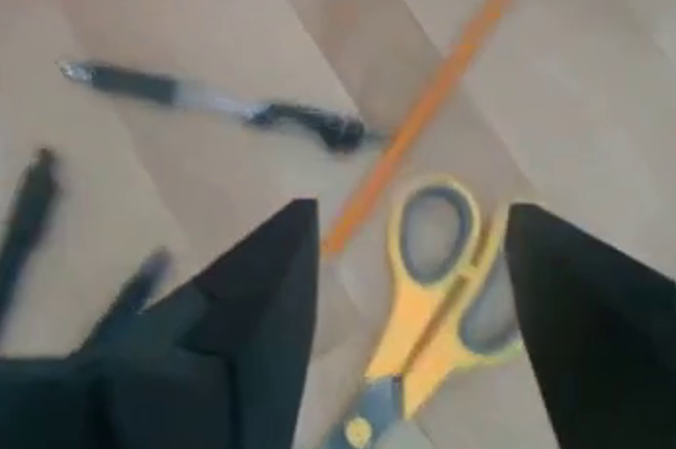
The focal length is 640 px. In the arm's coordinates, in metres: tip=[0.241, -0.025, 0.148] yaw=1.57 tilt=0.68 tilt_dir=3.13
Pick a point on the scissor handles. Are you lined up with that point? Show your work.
Scissor handles: pixel (430, 270)
Going straight down, the gripper lands at: (382, 295)
Offset right in the image: about 0.018 m
Offset up in the image: about 0.009 m
Image right, in the arm's axes = (cos(yaw), sin(yaw)) = (cos(1.57), sin(1.57)) = (0.001, 1.000)
Image up, in the arm's axes = (-sin(yaw), cos(yaw)) = (-1.000, 0.001)
Move = offset right * image right + offset up * image up = 0.018 * (0.001, 1.000) + 0.009 * (-1.000, 0.001) = (-0.009, 0.018) m
Goal = tip + move = (0.241, -0.025) + (-0.009, 0.018) = (0.232, -0.007) m
Length of the move = sqrt((-0.009)^2 + 0.018^2) = 0.02012 m
Lined up (within 0.02 m)? 0.02012 >= 0.02, so no
